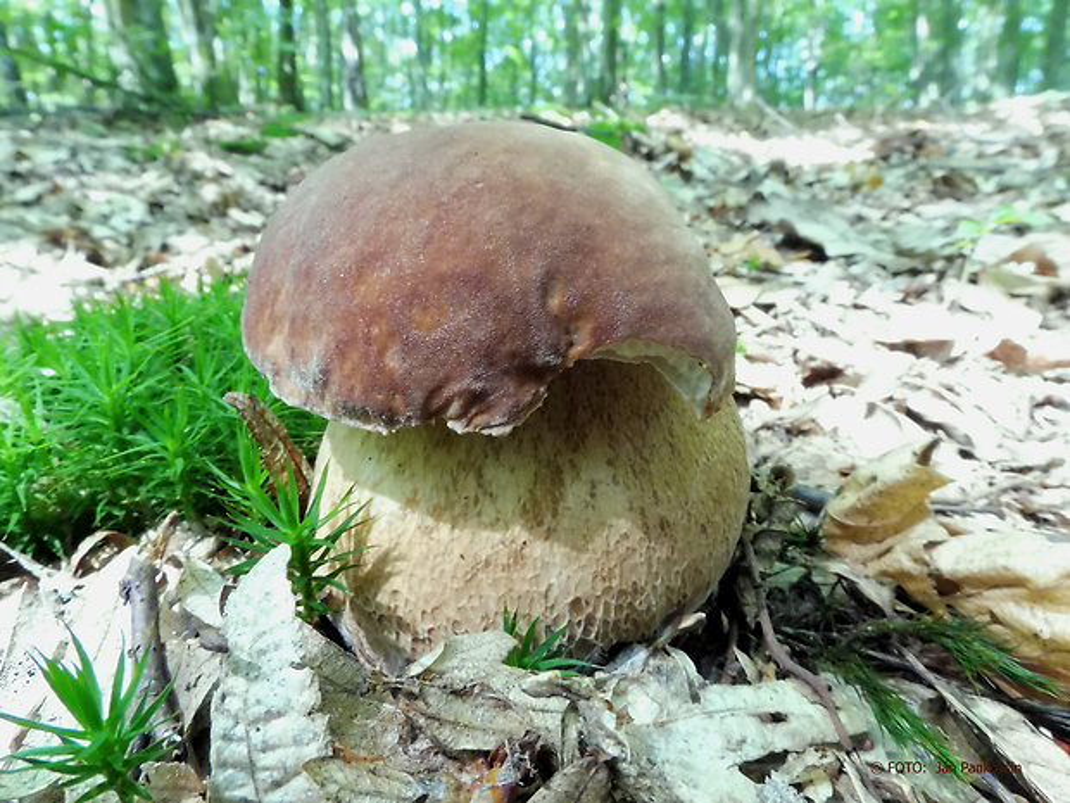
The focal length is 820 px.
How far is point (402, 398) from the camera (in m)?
0.138
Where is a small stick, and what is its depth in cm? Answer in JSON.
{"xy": [147, 639], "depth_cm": 14.8}
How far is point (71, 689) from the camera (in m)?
0.119
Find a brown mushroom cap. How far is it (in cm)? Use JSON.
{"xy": [477, 278], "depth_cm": 13.5}
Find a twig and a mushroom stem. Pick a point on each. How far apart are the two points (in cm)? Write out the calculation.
Twig: at (787, 658), depth ≈ 16.2 cm
Mushroom stem: at (544, 513), depth ≈ 15.6 cm
Offset in the image plane ≈ 5.7 cm
Depth offset = 16.2 − 15.6 = 0.6 cm
Total distance = √(offset in the image plane² + depth offset²) = √(5.7² + 0.6²) = 5.7 cm
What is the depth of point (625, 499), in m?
0.159
